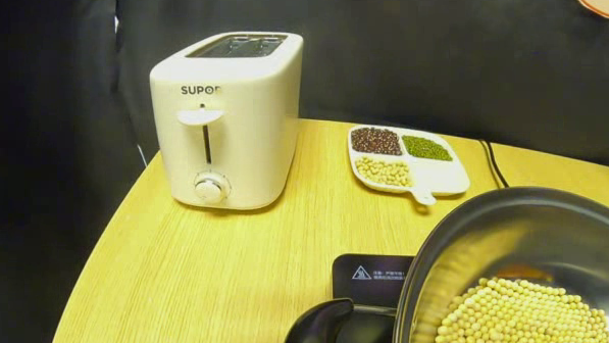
far object the spot at pixel [434, 215] vs the spot at pixel [88, 281]: spot at pixel [434, 215]
direct distance the spot at pixel [330, 51]–the spot at pixel [396, 205] (inches): 10.6
the spot at pixel [519, 259] distance to camera (inches): 7.6
the spot at pixel [108, 290] to the spot at pixel [88, 281] straight line (inches): 1.1
